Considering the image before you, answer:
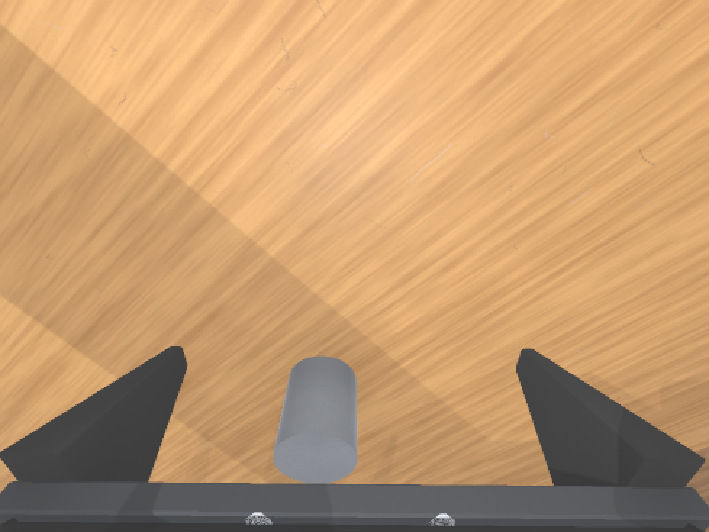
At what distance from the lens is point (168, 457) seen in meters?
0.25

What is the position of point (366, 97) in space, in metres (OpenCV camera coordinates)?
(0.004, -0.064, 0.139)

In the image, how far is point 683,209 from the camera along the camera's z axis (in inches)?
6.38

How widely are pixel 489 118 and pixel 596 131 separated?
44 mm

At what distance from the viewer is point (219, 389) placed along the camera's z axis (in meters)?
0.22

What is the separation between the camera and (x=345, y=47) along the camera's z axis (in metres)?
0.13

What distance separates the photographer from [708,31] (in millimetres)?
129

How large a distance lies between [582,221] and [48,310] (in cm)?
26.8

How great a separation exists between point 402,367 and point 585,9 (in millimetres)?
177

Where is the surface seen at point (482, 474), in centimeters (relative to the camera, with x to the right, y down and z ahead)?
(9.3, 15.2, 26.2)

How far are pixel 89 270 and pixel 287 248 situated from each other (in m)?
0.10

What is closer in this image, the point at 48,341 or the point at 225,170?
the point at 225,170

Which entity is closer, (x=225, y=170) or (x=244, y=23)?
(x=244, y=23)

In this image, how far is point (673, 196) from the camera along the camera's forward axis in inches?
6.26

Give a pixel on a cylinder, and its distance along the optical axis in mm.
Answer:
(318, 422), 166 mm

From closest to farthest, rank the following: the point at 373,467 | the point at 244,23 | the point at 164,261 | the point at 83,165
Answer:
the point at 244,23
the point at 83,165
the point at 164,261
the point at 373,467

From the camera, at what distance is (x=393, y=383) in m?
0.21

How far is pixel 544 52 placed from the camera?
5.20 inches
